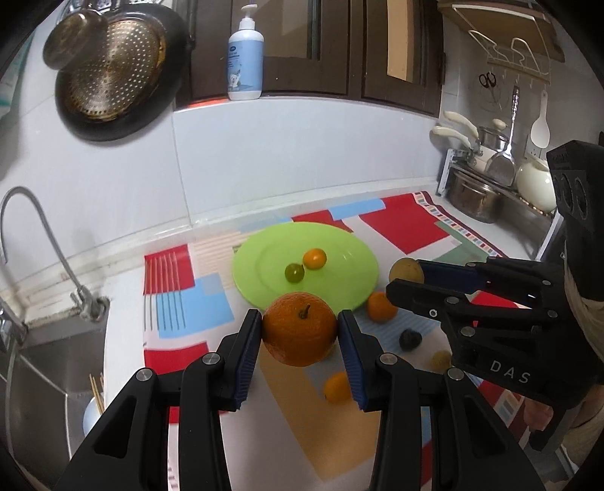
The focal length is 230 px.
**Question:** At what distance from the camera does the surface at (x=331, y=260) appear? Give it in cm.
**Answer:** Estimated at 36.9 cm.

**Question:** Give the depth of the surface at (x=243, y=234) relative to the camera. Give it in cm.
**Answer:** It's 40.6 cm away.

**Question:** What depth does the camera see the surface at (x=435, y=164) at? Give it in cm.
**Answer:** Somewhere near 59.3 cm.

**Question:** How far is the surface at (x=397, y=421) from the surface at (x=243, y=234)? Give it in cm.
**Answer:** Roughly 38.9 cm in a straight line.

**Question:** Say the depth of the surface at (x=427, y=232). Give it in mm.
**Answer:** The camera is 458 mm from the surface at (x=427, y=232).

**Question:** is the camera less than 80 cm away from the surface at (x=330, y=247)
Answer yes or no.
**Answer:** yes

